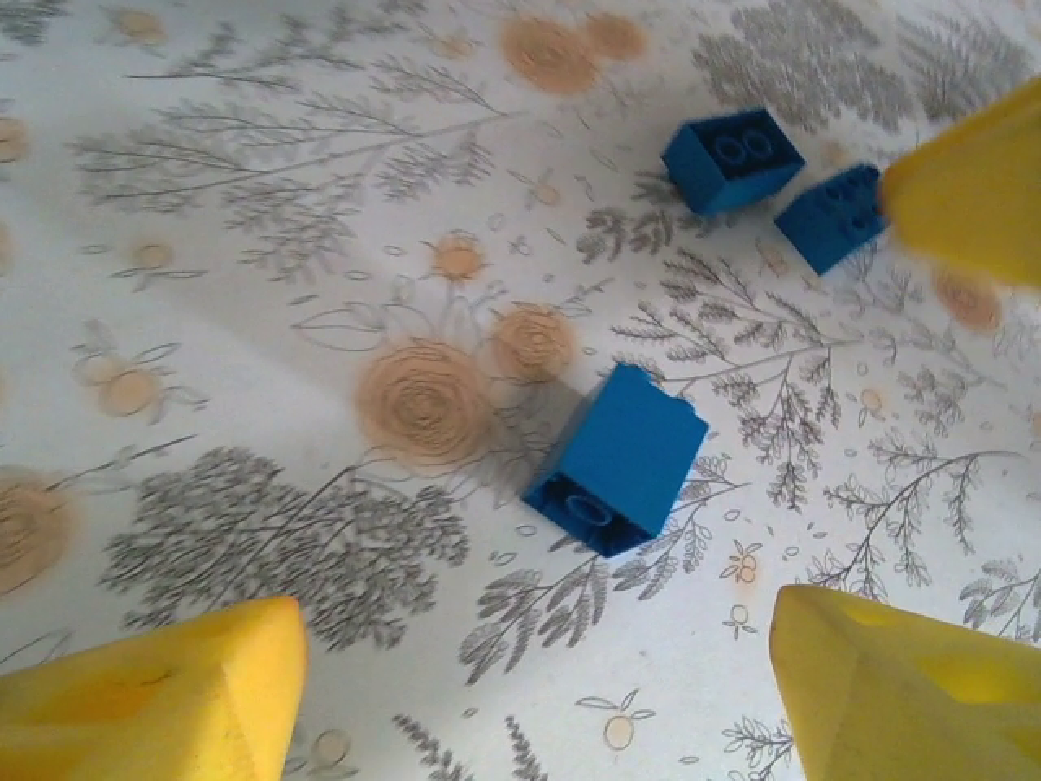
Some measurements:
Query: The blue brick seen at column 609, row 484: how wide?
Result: It measures about 3.2 cm.
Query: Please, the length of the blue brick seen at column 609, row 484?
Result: About 4.9 cm.
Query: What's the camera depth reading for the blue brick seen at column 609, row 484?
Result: Close to 16.1 cm.
